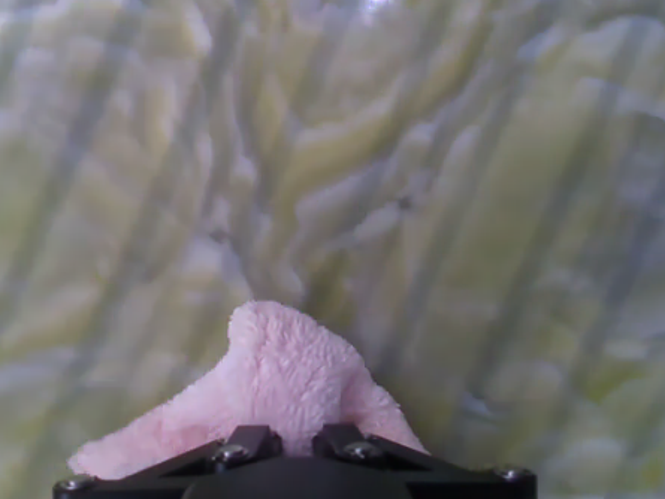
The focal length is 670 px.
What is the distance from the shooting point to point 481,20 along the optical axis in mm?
288

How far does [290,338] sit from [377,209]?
4.43 inches

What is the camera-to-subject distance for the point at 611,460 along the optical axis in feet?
1.000

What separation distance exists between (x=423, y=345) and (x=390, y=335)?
15 mm

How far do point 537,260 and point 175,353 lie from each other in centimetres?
16.1

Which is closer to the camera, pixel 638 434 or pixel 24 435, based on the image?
pixel 24 435

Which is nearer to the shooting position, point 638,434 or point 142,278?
point 142,278

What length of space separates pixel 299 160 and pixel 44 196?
10.7 cm

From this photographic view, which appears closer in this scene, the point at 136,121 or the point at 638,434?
the point at 136,121

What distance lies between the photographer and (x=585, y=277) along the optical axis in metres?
0.299

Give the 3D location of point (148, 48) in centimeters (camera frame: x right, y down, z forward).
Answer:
(-7.6, -8.3, 27.7)

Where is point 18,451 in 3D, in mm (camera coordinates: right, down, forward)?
(-133, 86, 284)

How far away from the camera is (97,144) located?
27.8cm

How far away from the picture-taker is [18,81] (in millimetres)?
274

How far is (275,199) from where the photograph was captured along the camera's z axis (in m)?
0.286

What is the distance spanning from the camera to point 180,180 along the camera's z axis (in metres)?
0.282

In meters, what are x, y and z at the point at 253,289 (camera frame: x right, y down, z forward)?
(-0.034, 0.017, 0.287)

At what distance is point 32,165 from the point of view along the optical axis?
0.907 feet

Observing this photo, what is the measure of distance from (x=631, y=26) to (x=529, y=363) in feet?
0.496

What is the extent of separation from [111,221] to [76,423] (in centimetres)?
8.7

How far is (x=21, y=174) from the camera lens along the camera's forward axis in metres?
0.276
